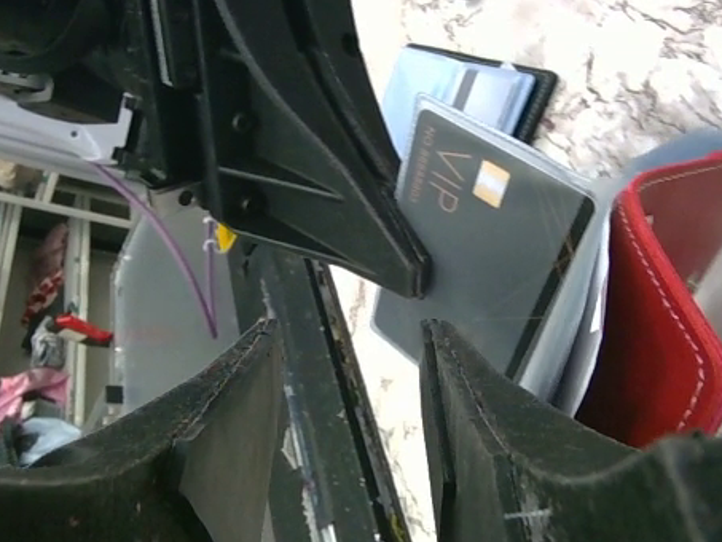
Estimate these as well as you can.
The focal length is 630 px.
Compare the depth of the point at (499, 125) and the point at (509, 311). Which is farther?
point at (499, 125)
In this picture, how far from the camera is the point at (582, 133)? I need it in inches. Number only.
12.0
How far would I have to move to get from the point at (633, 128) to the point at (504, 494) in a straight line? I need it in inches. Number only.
10.3
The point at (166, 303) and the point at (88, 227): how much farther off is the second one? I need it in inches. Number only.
79.5
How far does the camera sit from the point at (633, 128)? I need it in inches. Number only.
11.0
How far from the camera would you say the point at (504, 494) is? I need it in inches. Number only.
2.4
